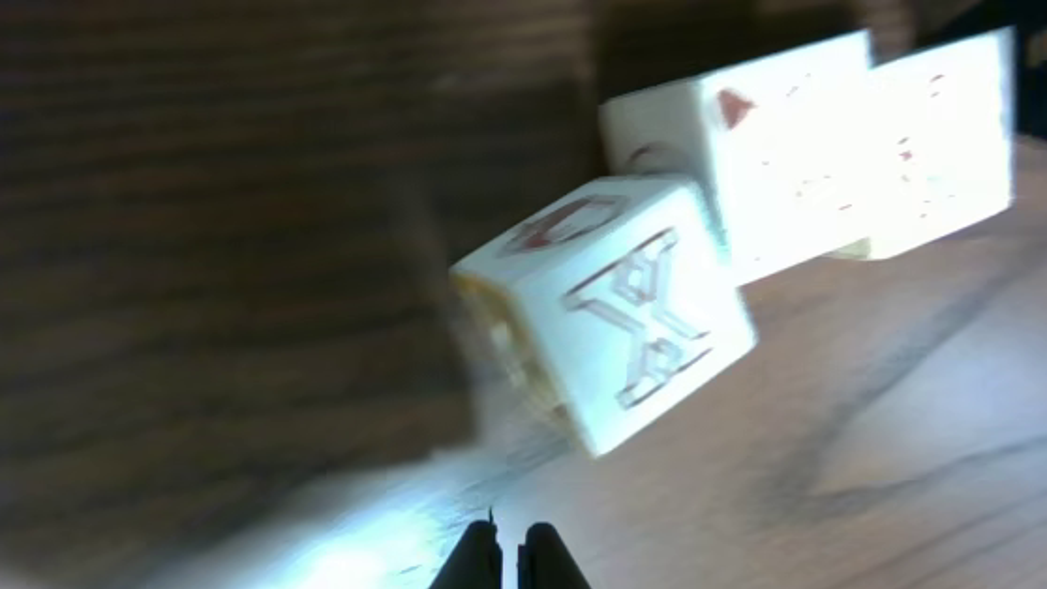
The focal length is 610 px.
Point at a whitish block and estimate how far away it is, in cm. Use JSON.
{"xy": [758, 124], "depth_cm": 8.7}
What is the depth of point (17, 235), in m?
0.08
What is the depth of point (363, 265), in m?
0.10
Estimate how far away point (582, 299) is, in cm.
8.2
